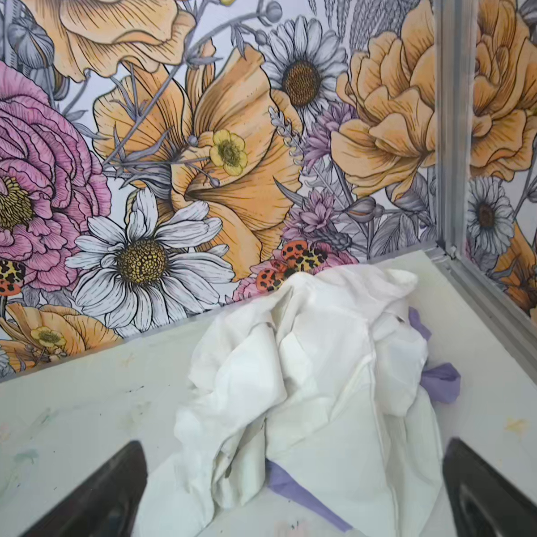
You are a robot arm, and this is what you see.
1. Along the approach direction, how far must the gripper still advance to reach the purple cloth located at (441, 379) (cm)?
16.9
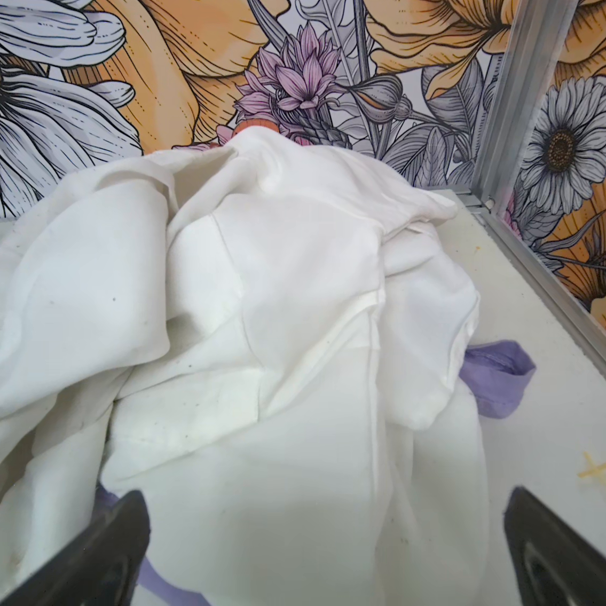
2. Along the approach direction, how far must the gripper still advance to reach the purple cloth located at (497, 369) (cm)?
8.8
